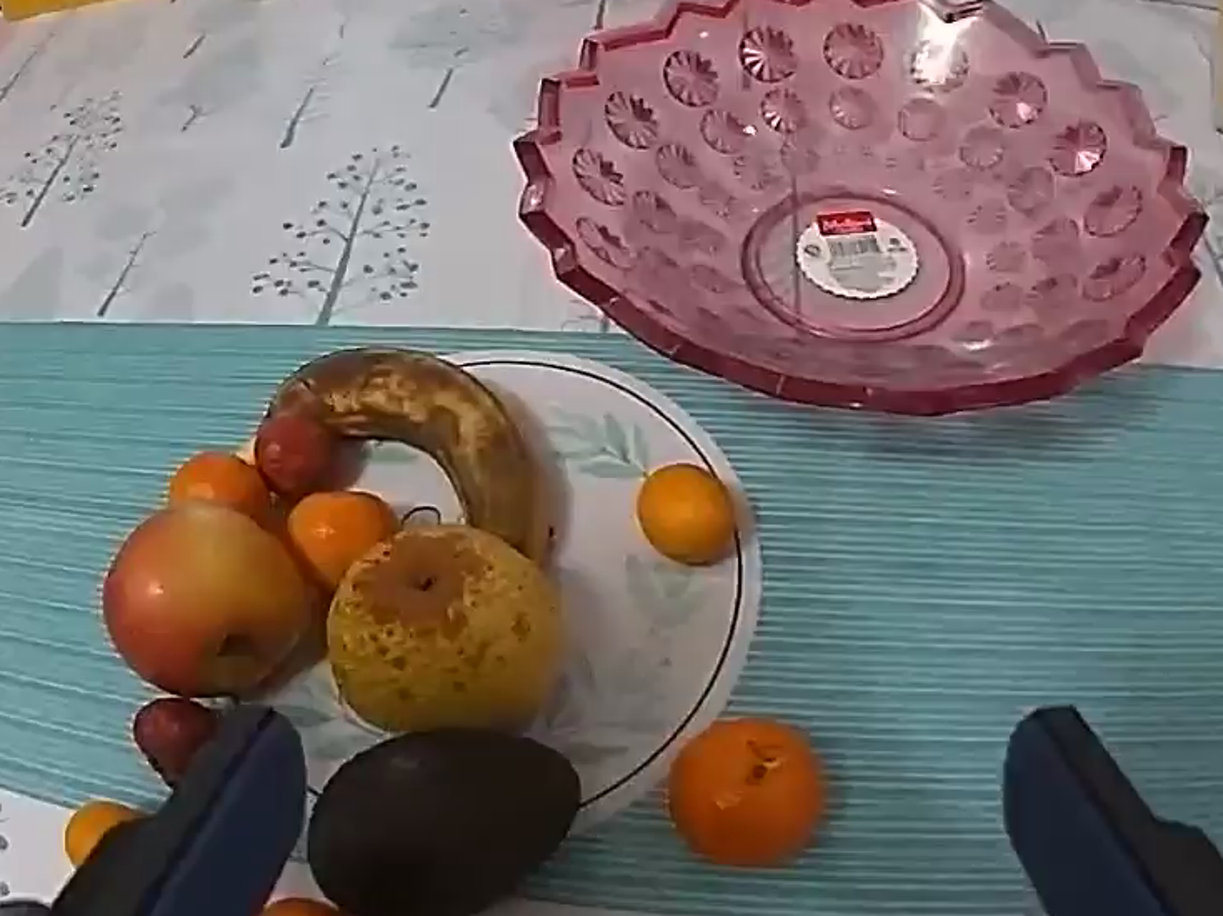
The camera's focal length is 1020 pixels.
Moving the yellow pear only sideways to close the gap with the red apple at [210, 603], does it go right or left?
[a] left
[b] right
a
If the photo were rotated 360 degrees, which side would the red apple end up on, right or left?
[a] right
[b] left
b
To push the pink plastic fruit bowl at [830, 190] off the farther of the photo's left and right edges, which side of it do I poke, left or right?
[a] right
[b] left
a
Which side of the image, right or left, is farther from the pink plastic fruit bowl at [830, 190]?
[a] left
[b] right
a
